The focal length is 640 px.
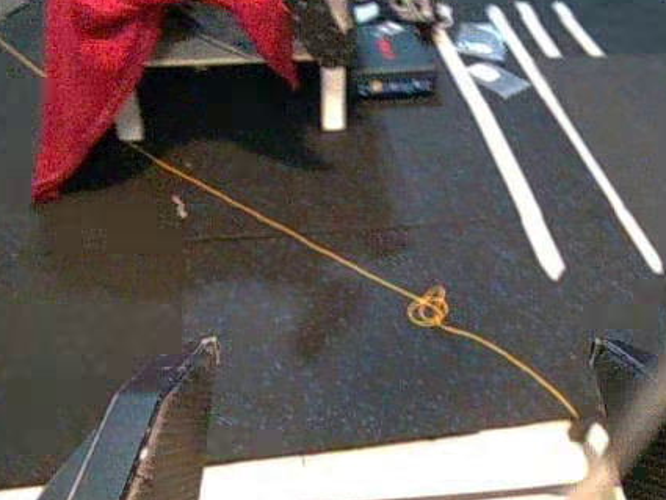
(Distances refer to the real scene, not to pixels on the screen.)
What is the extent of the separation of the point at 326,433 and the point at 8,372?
50.2 cm

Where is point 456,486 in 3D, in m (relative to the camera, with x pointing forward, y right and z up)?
(0.879, 0.173, -0.332)

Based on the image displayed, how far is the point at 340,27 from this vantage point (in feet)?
3.26

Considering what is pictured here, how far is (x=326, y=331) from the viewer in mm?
1064

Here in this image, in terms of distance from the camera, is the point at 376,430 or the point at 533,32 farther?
the point at 533,32

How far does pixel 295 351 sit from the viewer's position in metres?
1.03

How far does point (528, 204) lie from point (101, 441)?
1.30 m

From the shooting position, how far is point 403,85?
1.57 metres

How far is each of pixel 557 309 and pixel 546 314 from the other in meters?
0.02

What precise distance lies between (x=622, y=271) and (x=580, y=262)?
7.9 cm

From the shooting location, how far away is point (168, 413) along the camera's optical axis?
0.274 feet

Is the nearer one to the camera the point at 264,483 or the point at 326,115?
the point at 264,483

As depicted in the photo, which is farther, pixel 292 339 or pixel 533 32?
pixel 533 32

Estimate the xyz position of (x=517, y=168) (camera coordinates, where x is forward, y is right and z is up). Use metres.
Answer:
(1.394, 0.405, 0.178)

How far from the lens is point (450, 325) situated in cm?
107.9

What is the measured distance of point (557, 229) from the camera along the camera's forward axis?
1.26 m

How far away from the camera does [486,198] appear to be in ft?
4.34

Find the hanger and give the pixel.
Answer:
(638, 434)
